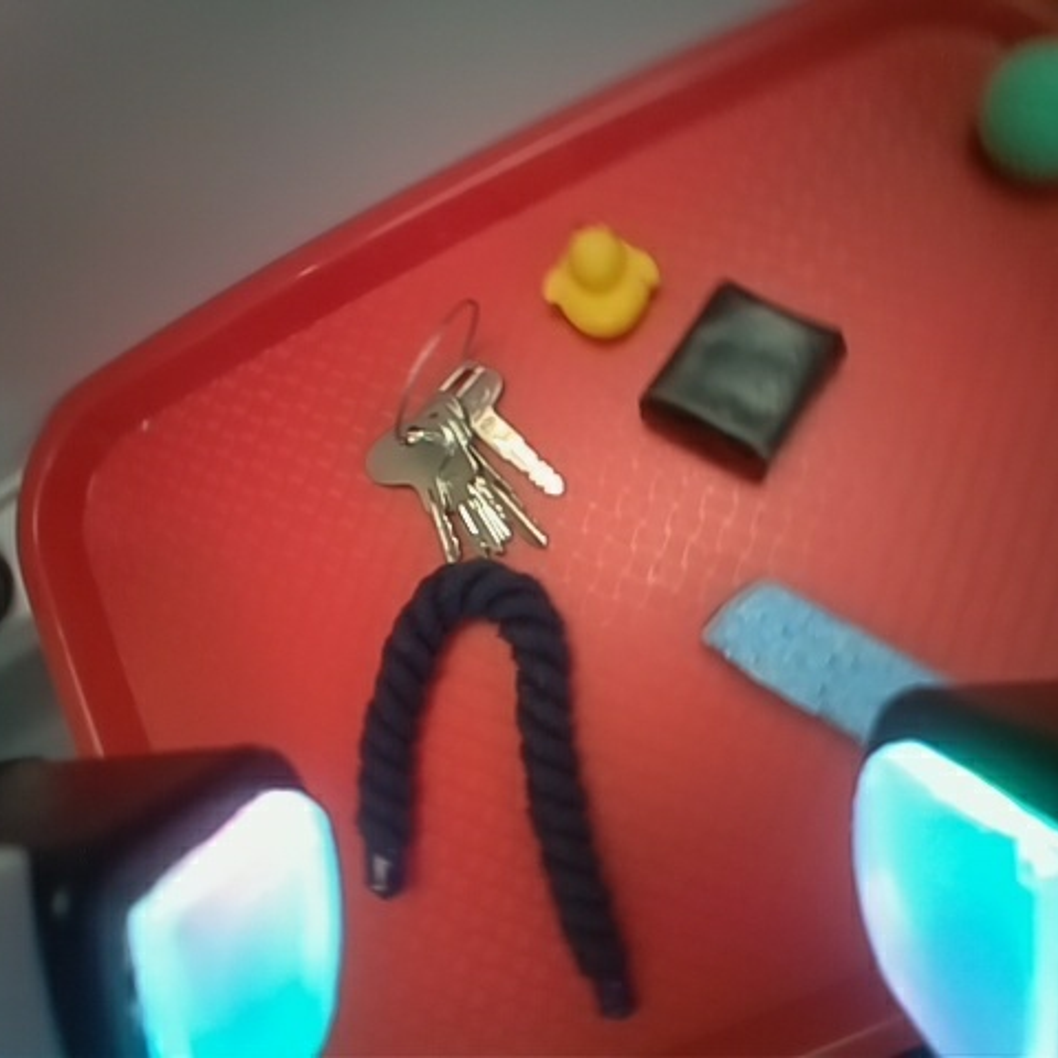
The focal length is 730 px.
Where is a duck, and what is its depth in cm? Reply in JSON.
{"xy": [602, 285], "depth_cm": 22.3}
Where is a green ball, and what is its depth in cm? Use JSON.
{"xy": [1052, 100], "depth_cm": 20.0}
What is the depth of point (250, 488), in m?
0.25
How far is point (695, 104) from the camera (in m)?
0.24
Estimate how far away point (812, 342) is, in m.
0.21
